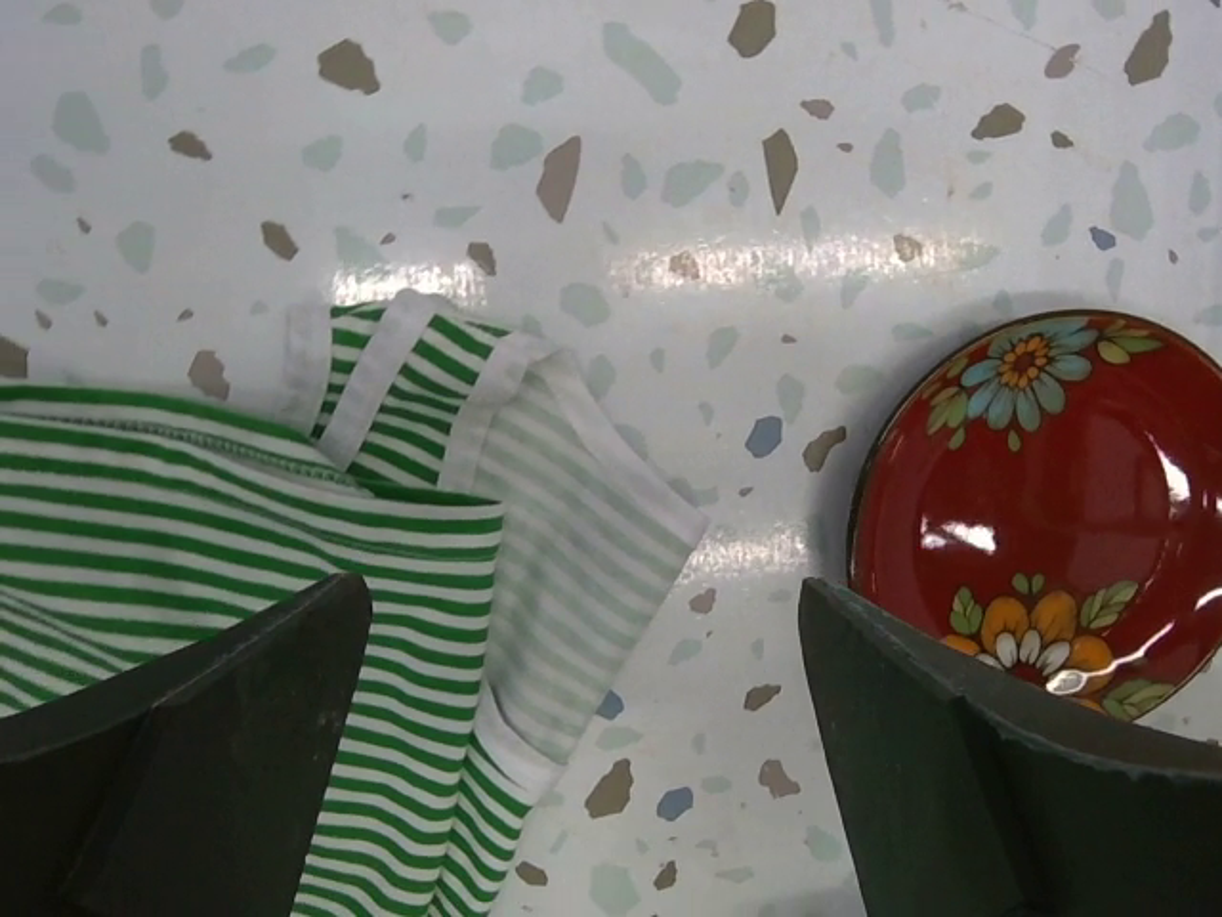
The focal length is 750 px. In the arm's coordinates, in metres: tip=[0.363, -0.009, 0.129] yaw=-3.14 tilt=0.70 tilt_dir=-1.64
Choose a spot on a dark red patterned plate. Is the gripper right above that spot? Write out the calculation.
Dark red patterned plate: pixel (1043, 507)
Spot straight below the gripper: (574, 492)
Gap right in the picture ~ 0.172 m
Gap up in the picture ~ -0.007 m
Picture right, in the arm's axes = (cos(yaw), sin(yaw)) = (cos(-3.14), sin(-3.14)) = (-1.000, -0.002)
Picture up, in the arm's axes = (-sin(yaw), cos(yaw)) = (0.002, -1.000)
Move = gap right * picture right + gap up * picture up = 0.172 * (-1.000, -0.002) + (-0.007) * (0.002, -1.000) = (-0.172, 0.007) m
New position = tip + move = (0.363, -0.009) + (-0.172, 0.007) = (0.191, -0.002) m
Distance to move = sqrt((-0.172)**2 + 0.007**2) = 0.172 m
Lined up (within 0.02 m)? 0.172 >= 0.02, so no
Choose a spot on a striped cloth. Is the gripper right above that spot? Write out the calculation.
Striped cloth: pixel (230, 516)
Spot straight below the gripper: (574, 492)
Gap right in the picture ~ -0.111 m
Gap up in the picture ~ -0.006 m
Picture right, in the arm's axes = (cos(yaw), sin(yaw)) = (cos(-3.14), sin(-3.14)) = (-1.000, -0.002)
Picture up, in the arm's axes = (-sin(yaw), cos(yaw)) = (0.002, -1.000)
Move = gap right * picture right + gap up * picture up = -0.111 * (-1.000, -0.002) + (-0.006) * (0.002, -1.000) = (0.111, 0.006) m
New position = tip + move = (0.363, -0.009) + (0.111, 0.006) = (0.474, -0.003) m
Distance to move = sqrt(0.111**2 + 0.006**2) = 0.111 m
Lined up (within 0.02 m)? 0.111 >= 0.02, so no
